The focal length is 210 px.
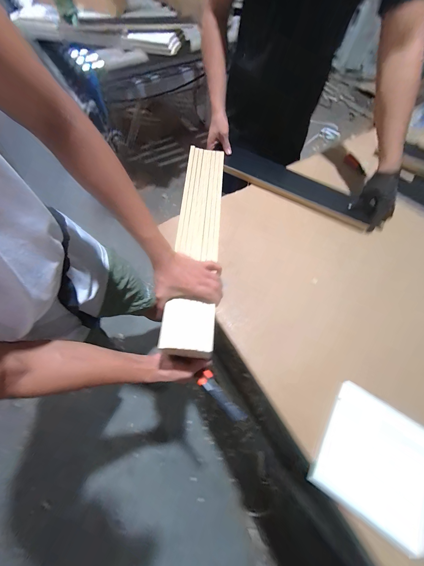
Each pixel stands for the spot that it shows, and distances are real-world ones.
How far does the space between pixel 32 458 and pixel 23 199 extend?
1.531m

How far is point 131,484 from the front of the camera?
3.472 ft

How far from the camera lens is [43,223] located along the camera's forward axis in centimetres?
29.5

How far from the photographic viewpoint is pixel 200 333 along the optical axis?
39.3 cm

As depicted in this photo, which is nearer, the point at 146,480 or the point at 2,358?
the point at 2,358

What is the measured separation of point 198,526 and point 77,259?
1255mm

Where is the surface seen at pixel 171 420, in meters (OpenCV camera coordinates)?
(-0.215, 0.722, 1.103)

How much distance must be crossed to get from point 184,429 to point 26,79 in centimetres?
129.6

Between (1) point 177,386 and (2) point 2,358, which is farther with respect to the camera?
(1) point 177,386

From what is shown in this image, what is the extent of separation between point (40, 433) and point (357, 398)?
5.227 ft

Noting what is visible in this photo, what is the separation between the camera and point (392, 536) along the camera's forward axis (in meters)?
0.354

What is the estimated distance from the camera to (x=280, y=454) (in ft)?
3.366

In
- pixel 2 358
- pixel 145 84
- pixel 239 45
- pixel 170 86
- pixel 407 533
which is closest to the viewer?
pixel 2 358

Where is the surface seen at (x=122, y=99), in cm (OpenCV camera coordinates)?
(-71.4, -145.5, 167.1)

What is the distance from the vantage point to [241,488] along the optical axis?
1.000 meters

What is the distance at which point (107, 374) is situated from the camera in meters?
0.393

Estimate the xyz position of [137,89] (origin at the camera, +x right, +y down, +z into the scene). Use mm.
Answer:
(-598, -1555, 1695)

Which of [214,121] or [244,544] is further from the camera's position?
[244,544]

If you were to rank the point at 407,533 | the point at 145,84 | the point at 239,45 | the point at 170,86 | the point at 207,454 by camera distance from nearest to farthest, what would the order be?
the point at 407,533, the point at 239,45, the point at 207,454, the point at 145,84, the point at 170,86

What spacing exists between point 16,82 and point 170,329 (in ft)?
1.232

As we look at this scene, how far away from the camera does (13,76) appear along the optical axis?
227 mm

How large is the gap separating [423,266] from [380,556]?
0.736 m

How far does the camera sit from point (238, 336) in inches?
19.76
